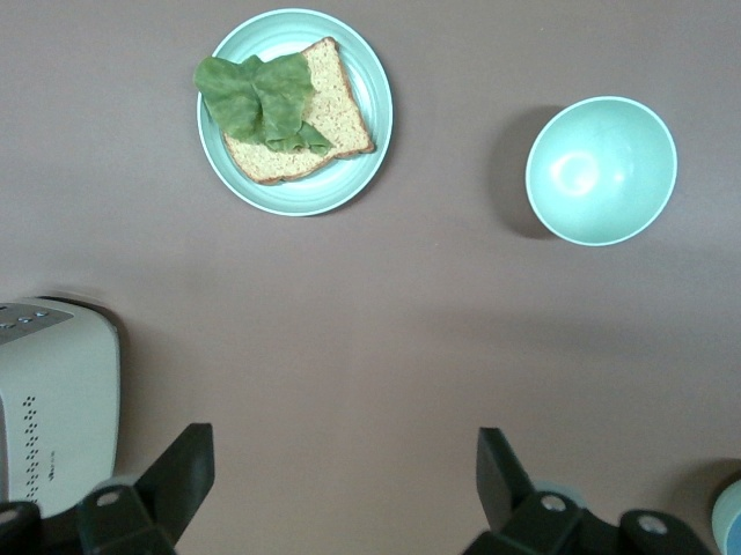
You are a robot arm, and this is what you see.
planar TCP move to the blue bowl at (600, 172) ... Right: 9.4 in; up: 5.8 in.
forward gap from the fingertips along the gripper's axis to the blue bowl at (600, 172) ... 11.8 in.
